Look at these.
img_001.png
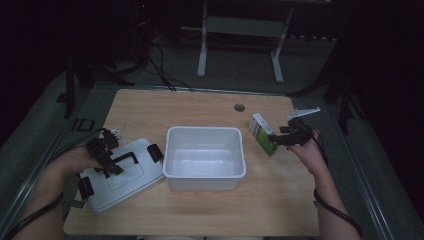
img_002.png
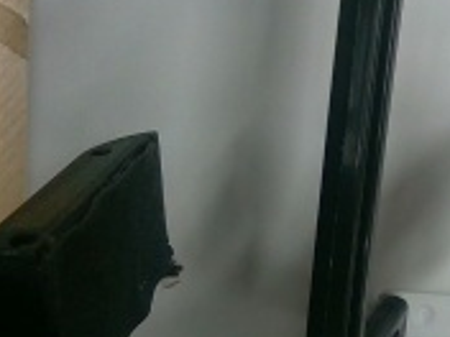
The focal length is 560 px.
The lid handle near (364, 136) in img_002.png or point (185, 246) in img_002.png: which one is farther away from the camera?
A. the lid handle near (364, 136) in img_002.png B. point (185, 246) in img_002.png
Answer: B
